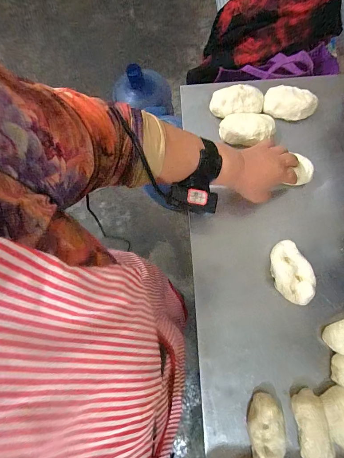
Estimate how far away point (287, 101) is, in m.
0.51
